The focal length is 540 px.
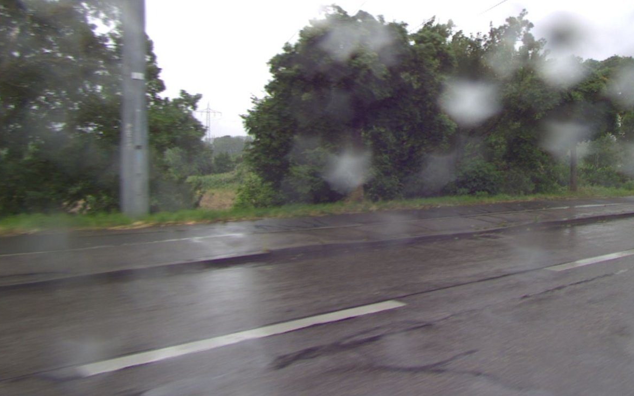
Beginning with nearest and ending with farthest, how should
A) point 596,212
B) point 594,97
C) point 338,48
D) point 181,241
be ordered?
point 181,241, point 338,48, point 596,212, point 594,97

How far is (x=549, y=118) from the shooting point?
61.7 feet

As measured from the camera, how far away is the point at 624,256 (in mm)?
8181

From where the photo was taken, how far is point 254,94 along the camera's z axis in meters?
19.6

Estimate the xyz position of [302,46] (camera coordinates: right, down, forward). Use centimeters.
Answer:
(-30, -320, 1172)

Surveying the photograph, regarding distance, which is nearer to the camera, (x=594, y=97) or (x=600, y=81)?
(x=600, y=81)

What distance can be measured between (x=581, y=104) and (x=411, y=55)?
8.17m

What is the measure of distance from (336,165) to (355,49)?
6451mm

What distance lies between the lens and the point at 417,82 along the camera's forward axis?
49.7 feet

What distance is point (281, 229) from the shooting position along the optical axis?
10.5m

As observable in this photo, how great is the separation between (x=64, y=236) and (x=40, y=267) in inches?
94.2

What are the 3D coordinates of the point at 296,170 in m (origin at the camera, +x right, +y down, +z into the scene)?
(-0.64, -0.89, 18.08)

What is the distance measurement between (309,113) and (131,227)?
5585 millimetres

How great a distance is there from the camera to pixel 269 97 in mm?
14769

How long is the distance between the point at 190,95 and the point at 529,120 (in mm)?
11808

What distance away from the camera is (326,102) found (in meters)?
13.8

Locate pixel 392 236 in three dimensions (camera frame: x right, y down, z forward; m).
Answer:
(1.45, 0.71, 10.08)

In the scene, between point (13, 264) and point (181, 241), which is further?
point (181, 241)

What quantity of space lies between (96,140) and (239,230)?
5706 millimetres

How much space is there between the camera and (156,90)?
16.8m

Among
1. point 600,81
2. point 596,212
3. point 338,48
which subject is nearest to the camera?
point 338,48

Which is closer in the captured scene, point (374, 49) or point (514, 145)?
point (374, 49)

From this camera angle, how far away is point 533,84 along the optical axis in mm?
17323
